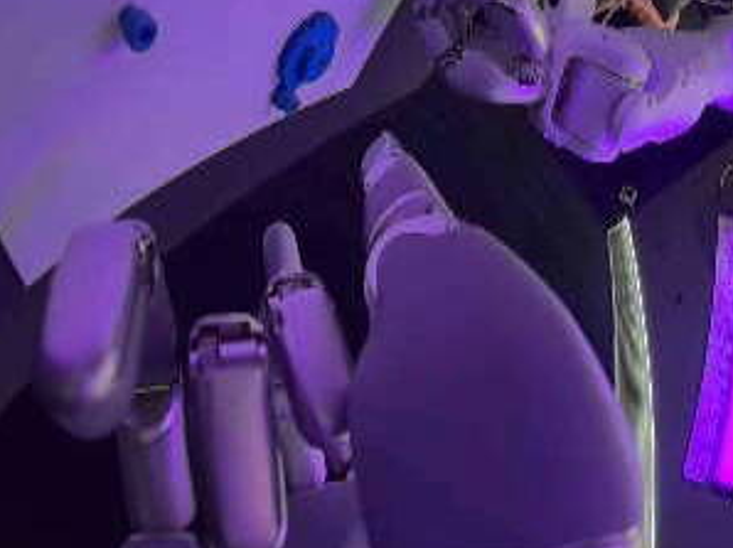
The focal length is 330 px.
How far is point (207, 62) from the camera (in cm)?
16.8
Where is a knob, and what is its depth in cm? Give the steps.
Position in the image: (306, 57)
Edges: (273, 105), (331, 19)
Apparent size = sqrt((331 - 273)^2 + (105 - 19)^2) = 104 px
Real size ≈ 7.7 cm
Depth = focal length * real size / apparent size = 330 * 7.7 / 104 = 24.4 cm
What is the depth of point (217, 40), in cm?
16.1
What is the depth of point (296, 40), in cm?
22.0
